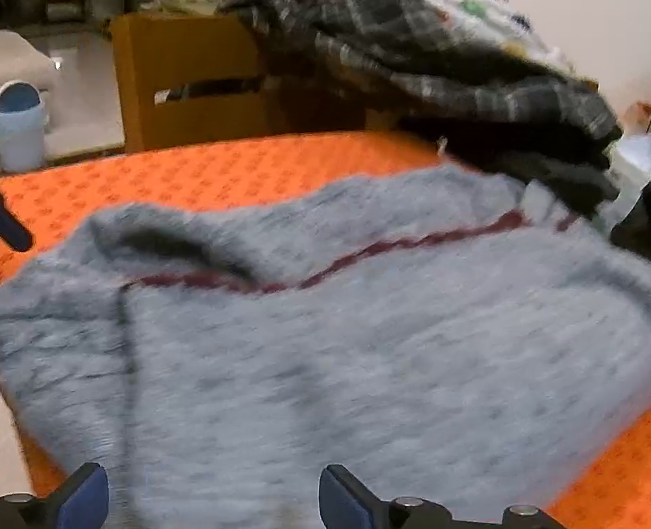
The distance from the camera to the point at (185, 423) is 190 mm.
The distance from the camera to the wooden chair seen at (187, 79) is 645 mm.
The distance from the camera to the point at (347, 278) is 291 mm.
The distance from the camera to the blue bin seen at (20, 125) is 1880 mm.
